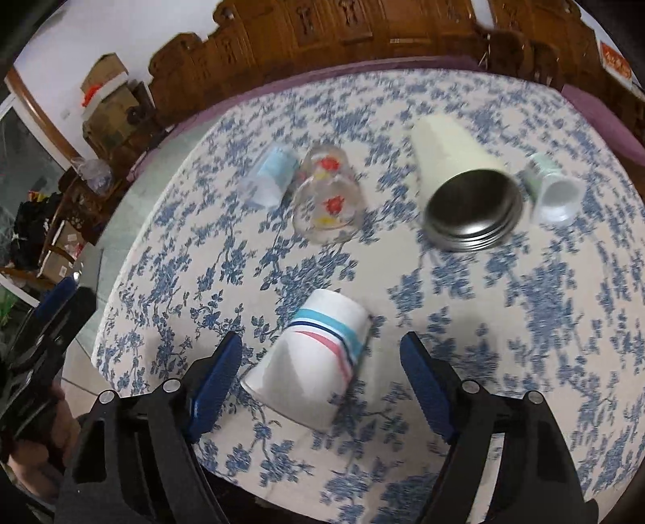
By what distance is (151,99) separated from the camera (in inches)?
48.70

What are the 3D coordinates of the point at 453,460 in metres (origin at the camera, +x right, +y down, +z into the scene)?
(0.034, 0.049, 0.043)

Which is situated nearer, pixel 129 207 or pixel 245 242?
pixel 245 242

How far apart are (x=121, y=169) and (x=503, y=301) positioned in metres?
1.995

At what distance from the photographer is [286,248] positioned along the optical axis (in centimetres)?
26.7

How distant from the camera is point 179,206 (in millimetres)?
411

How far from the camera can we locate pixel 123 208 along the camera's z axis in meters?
0.599

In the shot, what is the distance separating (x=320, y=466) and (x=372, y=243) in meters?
0.208

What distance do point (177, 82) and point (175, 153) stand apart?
115.9cm

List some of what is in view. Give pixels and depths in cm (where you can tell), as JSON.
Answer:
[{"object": "small white cup", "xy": [554, 194]}, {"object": "floral tablecloth", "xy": [524, 323], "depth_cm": 15.3}]

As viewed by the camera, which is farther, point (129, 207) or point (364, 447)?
point (129, 207)

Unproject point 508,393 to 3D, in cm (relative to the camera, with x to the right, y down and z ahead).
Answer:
(14.6, 9.4, 13.4)

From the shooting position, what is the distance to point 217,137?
20.86 inches

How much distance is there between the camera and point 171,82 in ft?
3.639

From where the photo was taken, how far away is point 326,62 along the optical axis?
90.7 centimetres

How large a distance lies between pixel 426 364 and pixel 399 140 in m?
0.318

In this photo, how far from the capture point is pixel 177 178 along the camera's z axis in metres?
0.489
